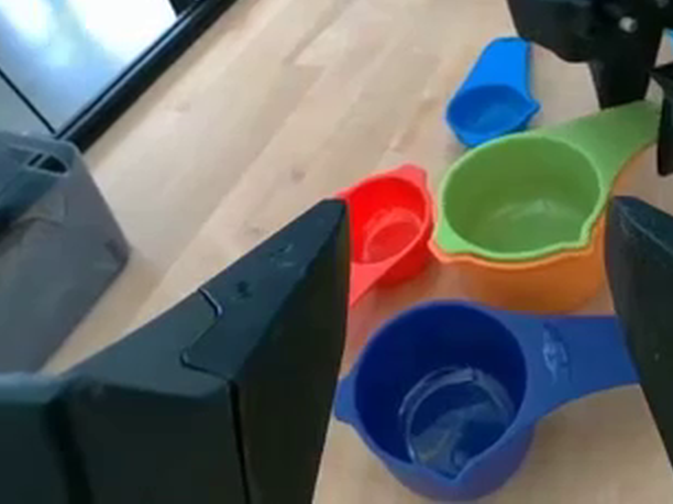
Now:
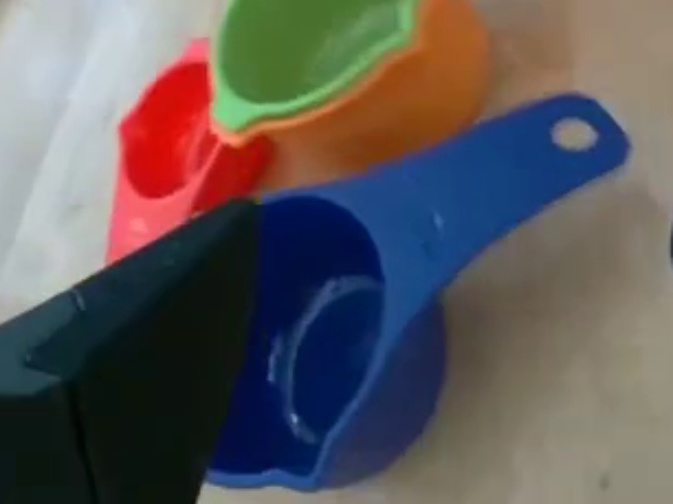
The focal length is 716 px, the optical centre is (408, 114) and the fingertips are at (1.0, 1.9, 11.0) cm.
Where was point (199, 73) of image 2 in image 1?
[402, 190]
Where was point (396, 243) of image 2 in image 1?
[540, 366]
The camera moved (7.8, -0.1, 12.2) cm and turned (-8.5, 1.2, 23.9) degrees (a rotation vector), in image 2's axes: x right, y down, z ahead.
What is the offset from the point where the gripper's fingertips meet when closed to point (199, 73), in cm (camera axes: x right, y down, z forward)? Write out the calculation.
Same point in image 1: (402, 190)
Lens distortion: small
Without the rotation = (402, 190) rotated by (8.5, -1.2, -23.9) degrees = (397, 86)
Shift in x = 397 - 199 = 198 px
Pixels from centre = 397 - 408 = -11 px
Depth = (focal length * move right - pixels from centre * move ahead) / shift = (716 * 7.8 - (-11) * 12.2) / 198 = (5584.8 - (-134.2)) / 198 = 5719 / 198 = 28.9 cm
Right of the camera = (x - centre x) * depth / focal length = (199 - 408) * 28.9 / 716 = -8.4 cm
Down from the camera = (y - centre y) * depth / focal length = (73 - 114) * 28.9 / 716 = -1.7 cm
From the fingertips = (right, down, depth) - fingertips = (-8.4, -1.7, 28.9) - (1.0, 1.9, 11.0) = (-9.4, -3.6, 17.9) cm
If I closed now, would that point be between the fingertips? no
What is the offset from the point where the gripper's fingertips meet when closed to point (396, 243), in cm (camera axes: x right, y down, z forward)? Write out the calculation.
Same point in image 1: (540, 366)
Lens distortion: small
Without the rotation = (540, 366) rotated by (8.5, -1.2, -23.9) degrees = (587, 186)
Shift in x = 587 - 396 = 191 px
Pixels from centre = 587 - 408 = 179 px
Depth = (focal length * move right - pixels from centre * move ahead) / shift = (716 * 7.8 - 179 * 12.2) / 191 = (5584.8 - 2183.8) / 191 = 3401 / 191 = 17.8 cm
Right of the camera = (x - centre x) * depth / focal length = (396 - 408) * 17.8 / 716 = -0.3 cm
Down from the camera = (y - centre y) * depth / focal length = (243 - 114) * 17.8 / 716 = 3.2 cm
From the fingertips = (right, down, depth) - fingertips = (-0.3, 3.2, 17.8) - (1.0, 1.9, 11.0) = (-1.3, 1.3, 6.8) cm
If I closed now, would that point be between the fingertips? no
